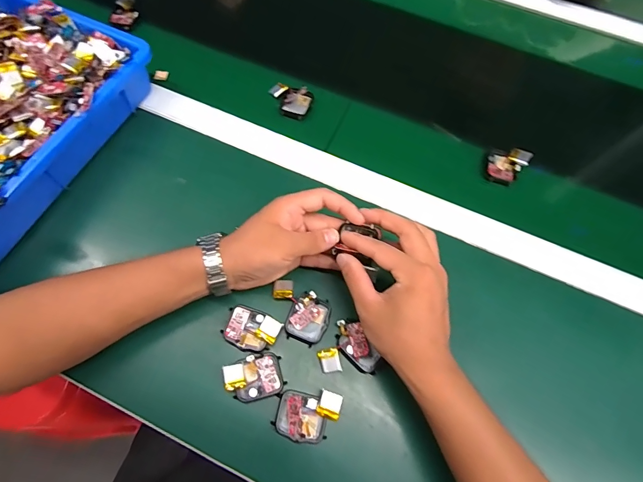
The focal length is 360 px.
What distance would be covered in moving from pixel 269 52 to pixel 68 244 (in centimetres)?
101.7

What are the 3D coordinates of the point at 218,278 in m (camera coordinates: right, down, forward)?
(-0.092, 0.034, 0.310)

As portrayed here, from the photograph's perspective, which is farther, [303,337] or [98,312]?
[303,337]

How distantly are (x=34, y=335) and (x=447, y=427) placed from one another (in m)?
0.32

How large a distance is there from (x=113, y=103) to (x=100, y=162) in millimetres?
72

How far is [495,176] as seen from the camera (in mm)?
447

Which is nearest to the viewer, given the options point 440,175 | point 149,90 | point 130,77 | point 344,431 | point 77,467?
point 344,431

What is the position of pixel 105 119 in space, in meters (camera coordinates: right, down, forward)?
(-0.242, -0.135, 0.381)

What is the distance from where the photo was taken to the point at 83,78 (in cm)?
37.0

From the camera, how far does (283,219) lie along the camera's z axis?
0.32 metres

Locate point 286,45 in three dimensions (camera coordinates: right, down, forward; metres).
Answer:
(-0.118, -0.638, 1.169)

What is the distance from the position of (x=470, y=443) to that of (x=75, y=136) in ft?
1.49

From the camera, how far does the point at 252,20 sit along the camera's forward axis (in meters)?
1.15

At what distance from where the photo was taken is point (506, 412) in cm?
39.5

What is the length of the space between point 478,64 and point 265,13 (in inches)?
25.98

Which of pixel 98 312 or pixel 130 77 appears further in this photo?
pixel 130 77

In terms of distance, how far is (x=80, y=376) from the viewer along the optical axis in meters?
0.31

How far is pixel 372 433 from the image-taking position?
329 millimetres

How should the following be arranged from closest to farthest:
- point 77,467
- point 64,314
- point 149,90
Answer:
point 64,314 → point 149,90 → point 77,467

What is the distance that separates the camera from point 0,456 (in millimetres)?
819

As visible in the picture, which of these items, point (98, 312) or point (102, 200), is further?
point (102, 200)

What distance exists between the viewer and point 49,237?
37.6 cm

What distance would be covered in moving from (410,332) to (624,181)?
72.4 cm
